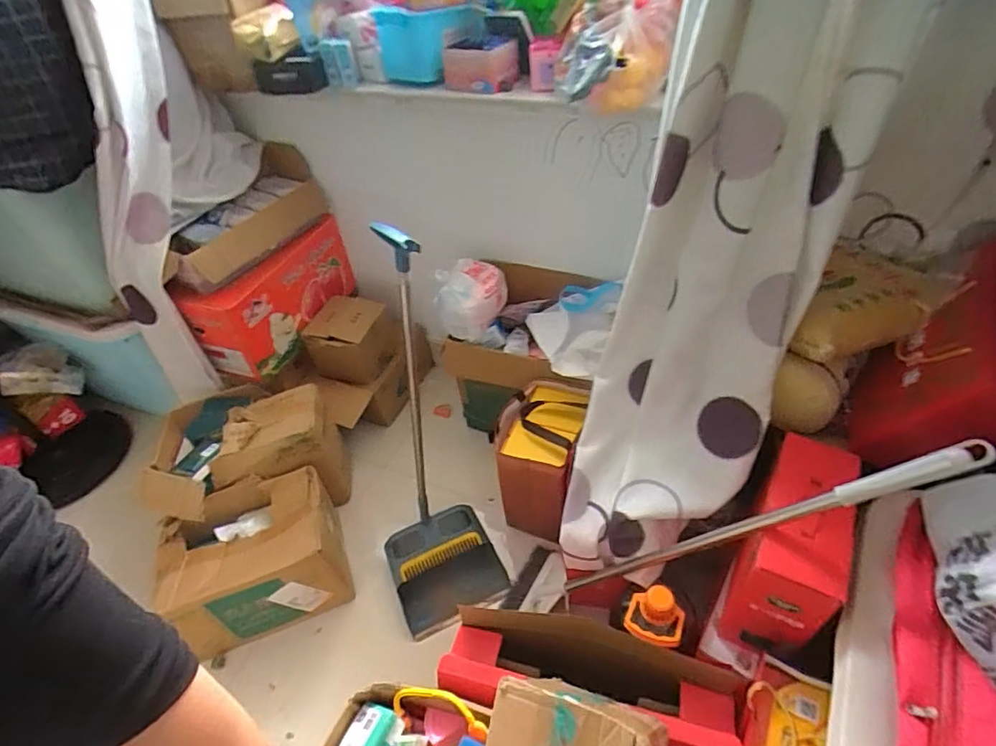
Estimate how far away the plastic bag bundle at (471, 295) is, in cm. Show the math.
Opposite edges: (470, 258), (470, 342)
Physical size ≈ 20.8 cm
Apparent size = 342 − 258 = 84 px
Focal length ≈ 530 px
Distance = focal length × physical size ÷ apparent size = 530 × 20.8 ÷ 84 = 131.2 cm
